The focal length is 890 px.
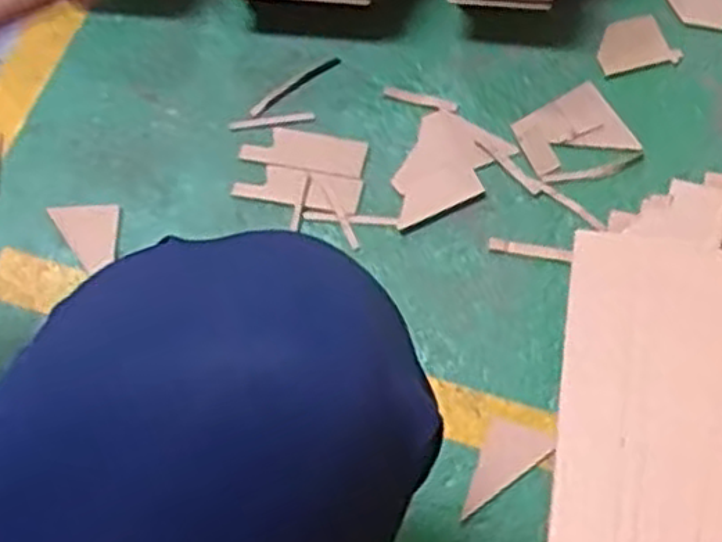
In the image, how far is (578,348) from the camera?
431 mm

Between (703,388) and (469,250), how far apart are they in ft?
1.436

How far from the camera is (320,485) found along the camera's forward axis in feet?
1.251

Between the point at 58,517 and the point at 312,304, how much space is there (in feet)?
0.414

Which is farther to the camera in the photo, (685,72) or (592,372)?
(685,72)

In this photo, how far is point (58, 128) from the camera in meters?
0.917

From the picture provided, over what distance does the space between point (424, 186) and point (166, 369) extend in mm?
516

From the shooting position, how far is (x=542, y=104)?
2.912 ft

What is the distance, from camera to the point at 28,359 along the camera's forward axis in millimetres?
403

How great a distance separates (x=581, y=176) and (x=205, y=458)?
57.6 centimetres

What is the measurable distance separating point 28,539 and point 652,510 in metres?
0.253

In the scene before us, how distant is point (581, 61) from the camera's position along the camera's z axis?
893mm

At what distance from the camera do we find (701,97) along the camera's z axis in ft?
2.853

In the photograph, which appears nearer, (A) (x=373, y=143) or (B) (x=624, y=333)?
(B) (x=624, y=333)

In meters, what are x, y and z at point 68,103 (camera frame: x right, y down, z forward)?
(-0.291, -0.172, 0.925)

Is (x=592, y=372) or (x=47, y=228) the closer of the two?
(x=592, y=372)

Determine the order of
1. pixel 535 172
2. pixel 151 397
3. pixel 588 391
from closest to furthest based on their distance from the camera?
pixel 151 397, pixel 588 391, pixel 535 172

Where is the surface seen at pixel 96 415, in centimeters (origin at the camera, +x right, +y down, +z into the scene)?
(-10.3, 5.6, 37.8)

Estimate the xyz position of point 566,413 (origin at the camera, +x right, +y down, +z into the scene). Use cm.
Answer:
(9.8, 6.6, 42.0)

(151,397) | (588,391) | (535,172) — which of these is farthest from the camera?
(535,172)

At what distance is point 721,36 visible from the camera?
899 mm

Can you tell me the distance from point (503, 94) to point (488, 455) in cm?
36.0

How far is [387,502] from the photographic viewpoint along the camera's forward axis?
40.2 centimetres
